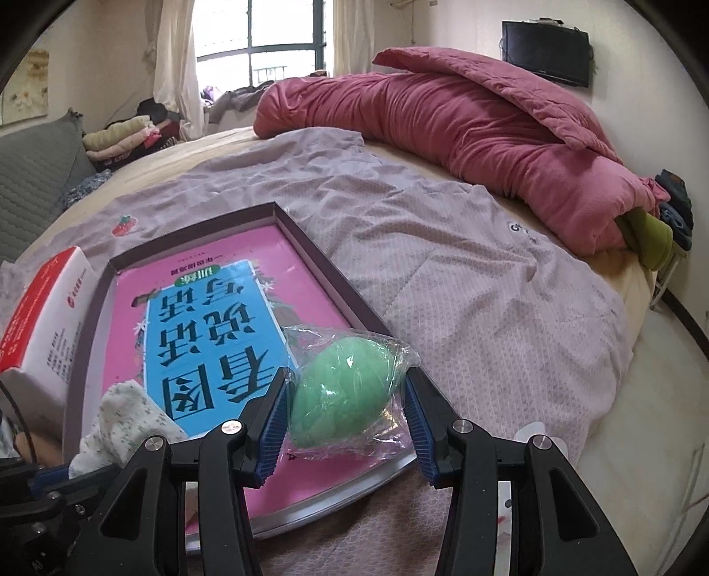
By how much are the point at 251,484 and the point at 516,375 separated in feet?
0.574

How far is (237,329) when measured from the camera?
19.4cm

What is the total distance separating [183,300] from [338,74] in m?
3.056

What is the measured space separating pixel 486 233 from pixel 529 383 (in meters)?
0.196

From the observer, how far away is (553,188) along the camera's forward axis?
0.916 feet

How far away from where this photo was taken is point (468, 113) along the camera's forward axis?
0.396 meters

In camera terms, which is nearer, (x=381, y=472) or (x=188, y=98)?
(x=381, y=472)

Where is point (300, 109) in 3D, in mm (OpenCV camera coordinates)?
(-178, -697, 790)

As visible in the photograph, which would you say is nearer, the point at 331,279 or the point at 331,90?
the point at 331,279

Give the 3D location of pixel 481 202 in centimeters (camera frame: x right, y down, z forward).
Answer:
(17.9, -13.8, 32.4)

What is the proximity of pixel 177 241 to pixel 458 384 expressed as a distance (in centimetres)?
31.8

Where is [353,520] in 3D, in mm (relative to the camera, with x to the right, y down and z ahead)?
(2, 107, 104)

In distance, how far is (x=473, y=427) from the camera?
0.075 meters

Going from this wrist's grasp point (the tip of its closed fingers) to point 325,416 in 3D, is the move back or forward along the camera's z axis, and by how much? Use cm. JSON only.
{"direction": "back", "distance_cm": 2.9}

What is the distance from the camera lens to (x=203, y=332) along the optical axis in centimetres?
19.1

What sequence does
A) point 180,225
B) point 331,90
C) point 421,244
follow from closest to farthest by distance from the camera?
point 421,244 → point 180,225 → point 331,90

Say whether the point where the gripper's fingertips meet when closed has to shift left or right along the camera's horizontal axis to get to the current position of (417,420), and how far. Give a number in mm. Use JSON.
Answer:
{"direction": "right", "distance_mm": 23}

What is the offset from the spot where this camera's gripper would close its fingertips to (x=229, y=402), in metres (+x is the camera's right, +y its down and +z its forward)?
(-0.076, 0.025, 0.022)

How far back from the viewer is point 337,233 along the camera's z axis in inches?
11.11

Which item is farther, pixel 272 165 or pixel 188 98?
pixel 188 98

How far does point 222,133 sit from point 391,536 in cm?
181.7

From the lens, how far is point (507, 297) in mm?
208

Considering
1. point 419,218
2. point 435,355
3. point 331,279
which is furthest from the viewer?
point 419,218

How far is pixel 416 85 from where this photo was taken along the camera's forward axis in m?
0.502

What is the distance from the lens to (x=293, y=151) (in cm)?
56.4

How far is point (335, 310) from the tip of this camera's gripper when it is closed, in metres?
0.089

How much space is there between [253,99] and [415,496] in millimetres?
3073
